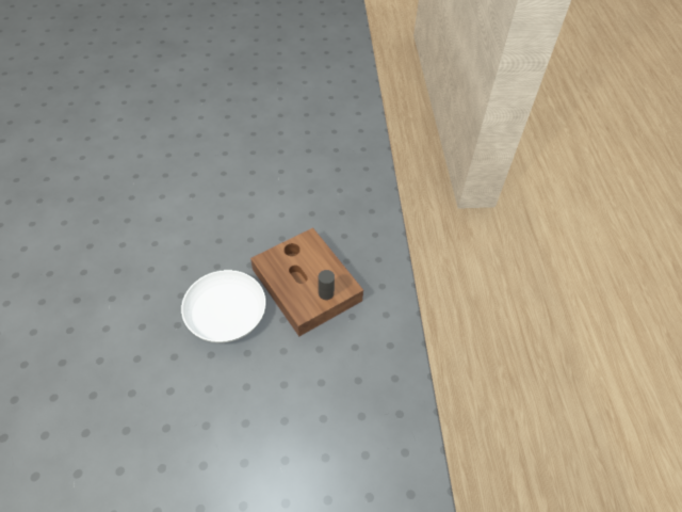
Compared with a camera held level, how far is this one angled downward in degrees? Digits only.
53
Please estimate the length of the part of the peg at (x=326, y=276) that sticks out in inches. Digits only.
1
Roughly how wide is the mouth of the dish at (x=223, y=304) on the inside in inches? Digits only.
3
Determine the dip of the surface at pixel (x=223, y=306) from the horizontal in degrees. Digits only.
0
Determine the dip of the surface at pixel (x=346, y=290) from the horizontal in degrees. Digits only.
1
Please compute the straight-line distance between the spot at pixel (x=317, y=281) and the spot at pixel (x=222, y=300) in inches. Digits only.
4
